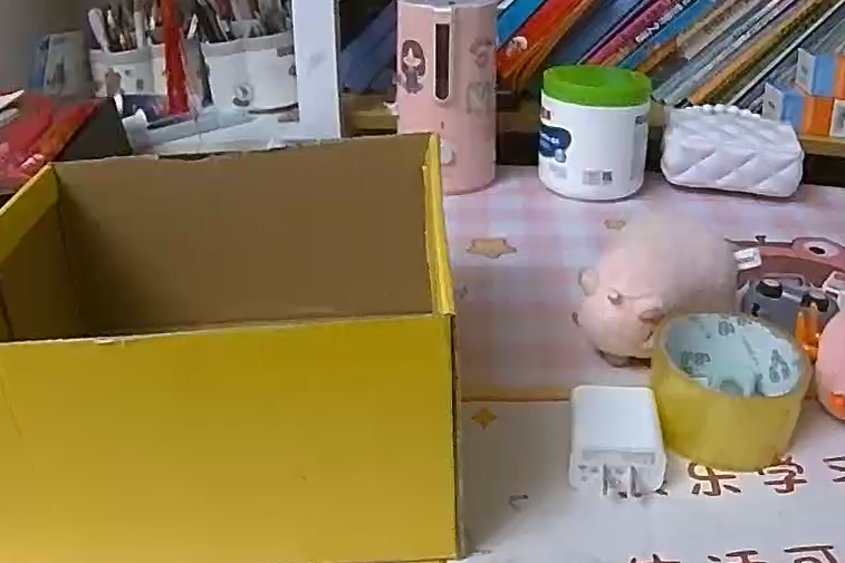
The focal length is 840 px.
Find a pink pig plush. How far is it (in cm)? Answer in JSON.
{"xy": [656, 287], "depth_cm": 44.2}
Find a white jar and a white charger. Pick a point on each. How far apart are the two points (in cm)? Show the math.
White jar: at (595, 133), depth ~ 64.4 cm
White charger: at (614, 443), depth ~ 37.5 cm
Gap across the image ~ 23.1 cm
Depth gap = 64.4 - 37.5 = 26.9 cm
Straight-line distance = sqrt(gap across the image**2 + depth gap**2) = sqrt(23.1**2 + 26.9**2) = 35.5 cm
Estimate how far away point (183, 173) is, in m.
0.442
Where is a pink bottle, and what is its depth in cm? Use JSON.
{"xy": [447, 91], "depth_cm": 63.0}
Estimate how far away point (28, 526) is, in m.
0.308
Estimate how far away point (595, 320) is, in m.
0.447
